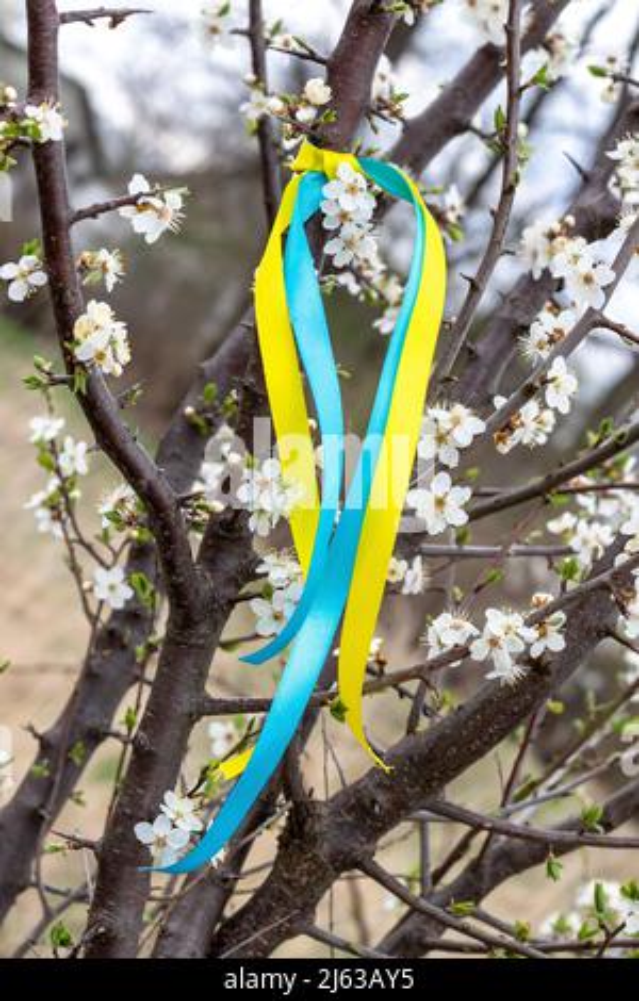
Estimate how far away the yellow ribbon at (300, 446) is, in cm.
61.7
